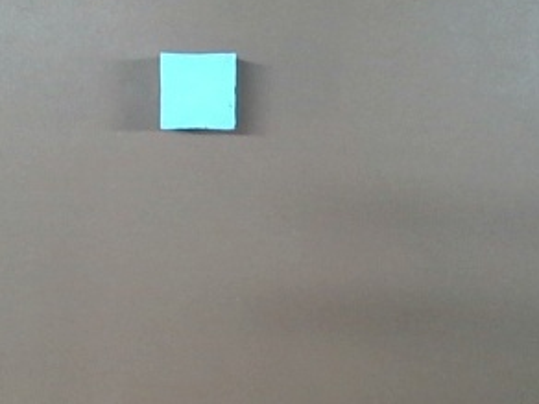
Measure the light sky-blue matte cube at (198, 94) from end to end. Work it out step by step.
Actual size ≈ 5.7 cm
Edges: (198, 54), (198, 128)
Size in the image = 128 − 54 = 74 px
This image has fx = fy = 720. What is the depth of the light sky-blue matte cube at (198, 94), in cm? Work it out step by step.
Distance from the camera = focal length × actual size ÷ size in the image = 720 × 5.7 ÷ 74 = 55.5 cm
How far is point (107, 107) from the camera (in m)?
0.614
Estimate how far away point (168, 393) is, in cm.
66.5
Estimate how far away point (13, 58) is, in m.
0.605
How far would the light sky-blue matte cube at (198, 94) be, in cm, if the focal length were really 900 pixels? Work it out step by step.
Distance from the camera = focal length × actual size ÷ size in the image = 900 × 5.7 ÷ 74 = 69.3 cm
